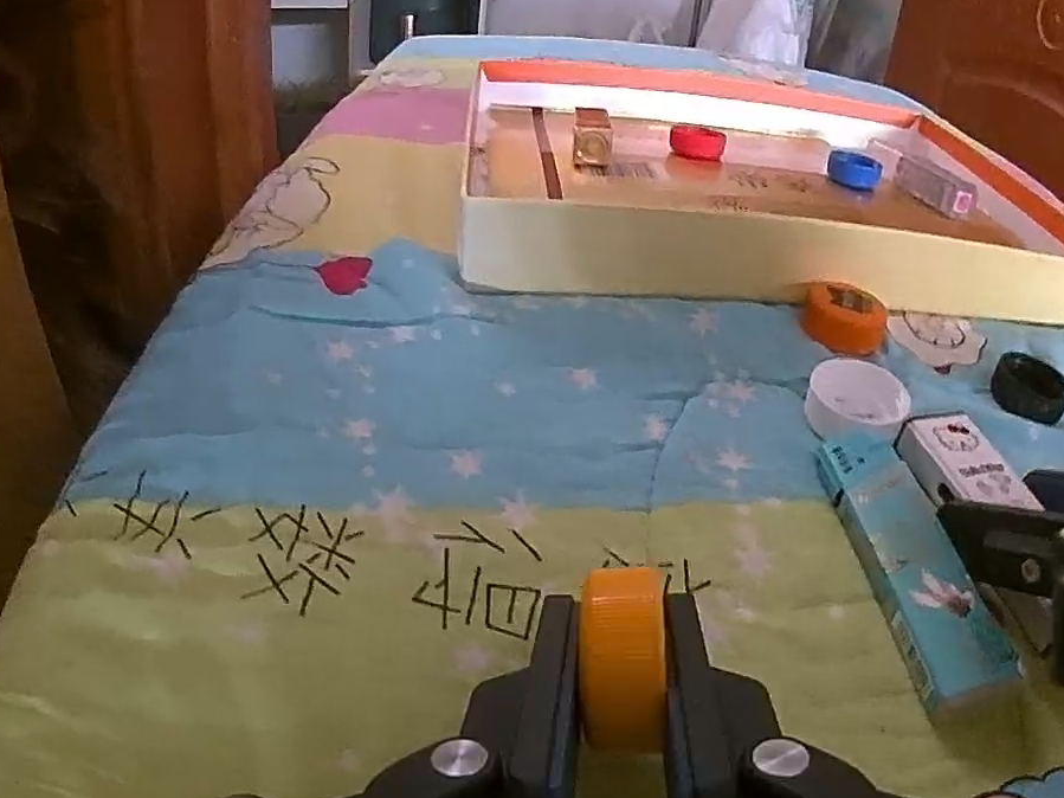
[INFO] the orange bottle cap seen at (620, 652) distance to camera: 99 millimeters.
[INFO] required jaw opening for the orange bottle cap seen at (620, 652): 12 millimeters.
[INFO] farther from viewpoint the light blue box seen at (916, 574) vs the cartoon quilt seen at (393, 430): The cartoon quilt.
